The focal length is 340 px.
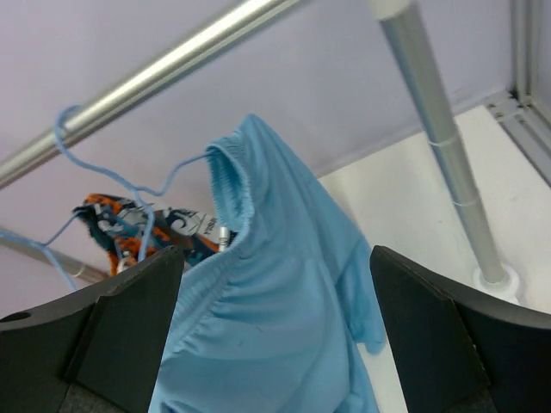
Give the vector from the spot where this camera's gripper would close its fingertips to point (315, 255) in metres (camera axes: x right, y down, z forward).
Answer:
(0.054, 0.045, 0.337)

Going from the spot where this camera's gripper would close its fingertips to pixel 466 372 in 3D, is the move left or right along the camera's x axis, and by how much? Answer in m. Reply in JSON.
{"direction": "right", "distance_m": 0.044}

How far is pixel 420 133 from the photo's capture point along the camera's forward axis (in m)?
0.68

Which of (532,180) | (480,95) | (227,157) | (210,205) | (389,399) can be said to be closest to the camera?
(227,157)

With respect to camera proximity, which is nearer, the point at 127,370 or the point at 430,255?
the point at 127,370

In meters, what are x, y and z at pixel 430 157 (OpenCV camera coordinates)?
(0.289, -0.100, 0.638)

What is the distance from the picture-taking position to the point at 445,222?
55.9 cm

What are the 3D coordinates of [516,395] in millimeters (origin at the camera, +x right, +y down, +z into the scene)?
(44, 35, 62)

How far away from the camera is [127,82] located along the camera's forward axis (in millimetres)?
208

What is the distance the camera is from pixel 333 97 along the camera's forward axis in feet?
2.06

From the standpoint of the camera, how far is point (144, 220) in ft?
1.91

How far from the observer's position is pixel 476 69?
1.995ft

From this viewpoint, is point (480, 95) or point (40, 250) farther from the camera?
point (480, 95)

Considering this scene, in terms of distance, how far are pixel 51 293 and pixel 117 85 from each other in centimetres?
94.2

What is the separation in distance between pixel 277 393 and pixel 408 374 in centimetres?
31.1

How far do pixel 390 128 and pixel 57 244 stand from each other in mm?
922

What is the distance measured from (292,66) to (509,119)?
0.41 meters

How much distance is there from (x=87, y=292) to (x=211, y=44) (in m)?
0.15

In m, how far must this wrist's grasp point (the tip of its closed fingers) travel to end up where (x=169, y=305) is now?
0.05

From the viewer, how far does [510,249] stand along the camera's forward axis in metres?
0.48

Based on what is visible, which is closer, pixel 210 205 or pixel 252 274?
pixel 252 274

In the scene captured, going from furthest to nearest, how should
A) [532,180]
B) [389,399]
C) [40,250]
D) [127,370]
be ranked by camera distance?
[532,180] > [389,399] > [40,250] > [127,370]

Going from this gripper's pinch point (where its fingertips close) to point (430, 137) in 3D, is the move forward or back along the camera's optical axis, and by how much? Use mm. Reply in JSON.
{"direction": "forward", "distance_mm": 82}

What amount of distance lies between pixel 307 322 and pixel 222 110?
41.1 cm

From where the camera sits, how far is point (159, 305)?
122 mm

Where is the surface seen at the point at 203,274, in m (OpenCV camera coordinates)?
(-0.069, 0.058, 0.308)

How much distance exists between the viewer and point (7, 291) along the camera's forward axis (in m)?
0.83
